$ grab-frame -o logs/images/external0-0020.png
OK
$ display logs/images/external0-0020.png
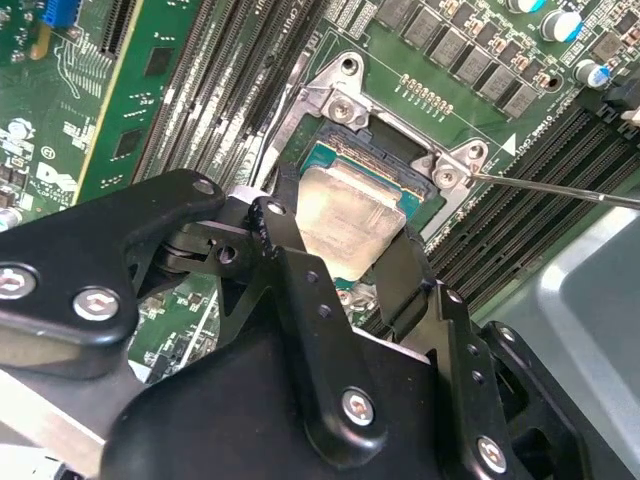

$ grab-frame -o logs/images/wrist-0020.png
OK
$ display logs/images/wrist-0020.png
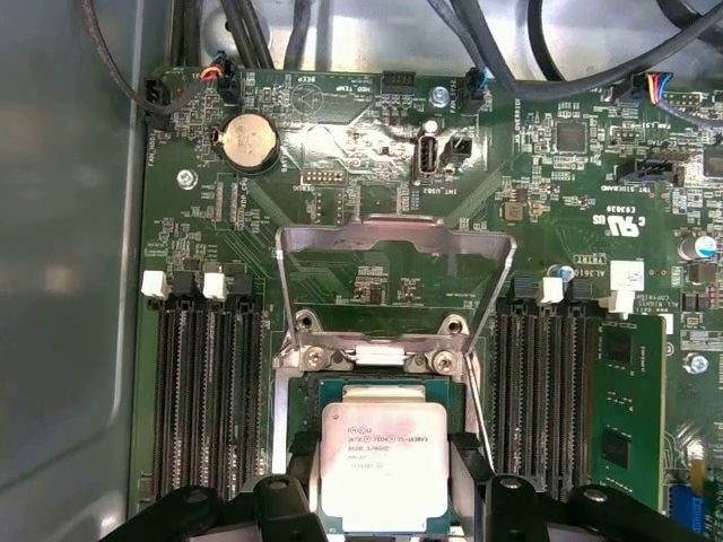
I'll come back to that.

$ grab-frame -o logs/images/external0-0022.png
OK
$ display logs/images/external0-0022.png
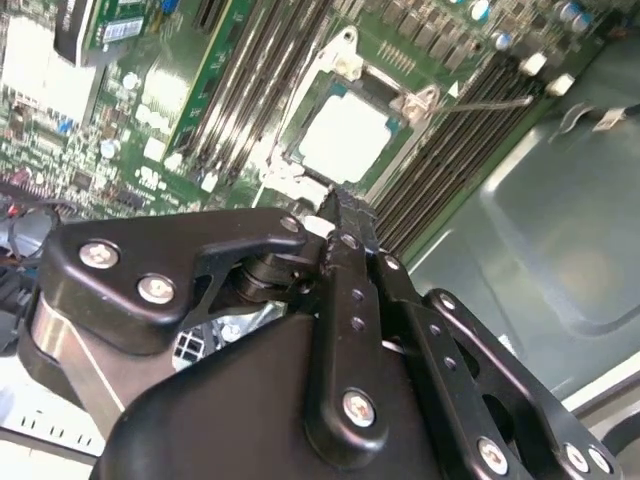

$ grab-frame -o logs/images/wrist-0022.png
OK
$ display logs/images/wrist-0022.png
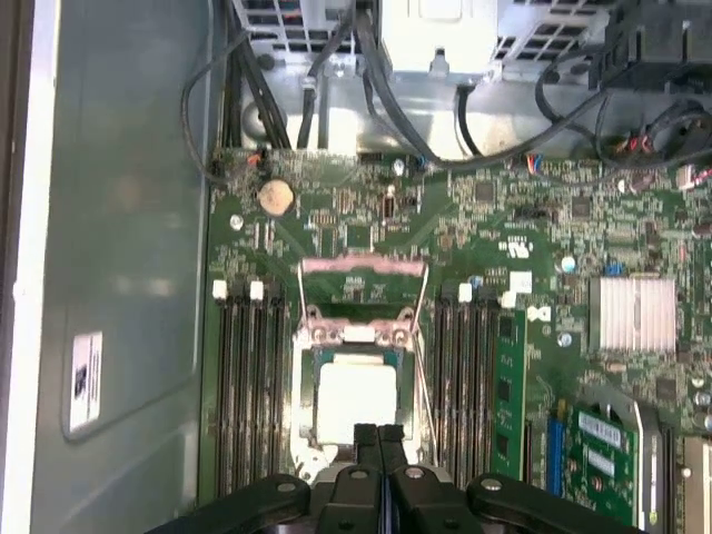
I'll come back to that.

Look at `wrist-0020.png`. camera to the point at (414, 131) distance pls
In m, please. 0.171 m.
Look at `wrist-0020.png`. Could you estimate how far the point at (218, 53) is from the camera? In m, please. 0.154 m.
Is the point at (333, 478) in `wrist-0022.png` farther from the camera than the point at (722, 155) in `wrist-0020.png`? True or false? False.
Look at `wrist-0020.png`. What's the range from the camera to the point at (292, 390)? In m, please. 0.164 m.
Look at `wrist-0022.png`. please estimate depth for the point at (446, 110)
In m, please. 0.277 m.
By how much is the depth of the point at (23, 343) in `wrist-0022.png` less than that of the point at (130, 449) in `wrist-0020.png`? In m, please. 0.055 m.
